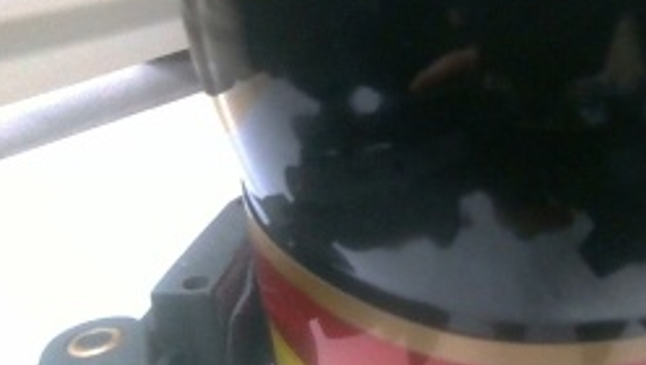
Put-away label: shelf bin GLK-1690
Input: Can you tell if the point seen at <514, 139> is more than 1.7 cm away from the camera? Write 1 for yes and 0 for no.
Output: 1
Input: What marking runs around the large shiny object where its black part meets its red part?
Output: A gold-coloured band
Input: Depth check: is the spot at pixel <131, 280> in front of the spot at pixel <212, 293> from the camera's point of view? Write 1 for yes and 0 for no.
Output: 0
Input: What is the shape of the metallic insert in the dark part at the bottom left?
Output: A ring
Input: What distance separates the spot at pixel <61, 35> from the camera? No need to be exact. Use a full sentence.
Output: In this image, the depth of the spot at pixel <61, 35> is roughly 133 cm.
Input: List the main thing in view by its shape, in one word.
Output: Cylinder
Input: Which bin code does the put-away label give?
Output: The label gives bin GLK-1690.
Input: In terms of distance to the camera, which is greater: the spot at pixel <105, 11> or the spot at pixel <342, 84>? Use a full sentence.
Output: Comparing the spot at pixel <342, 84> and the spot at pixel <105, 11>, the more distant object is the spot at pixel <105, 11>.
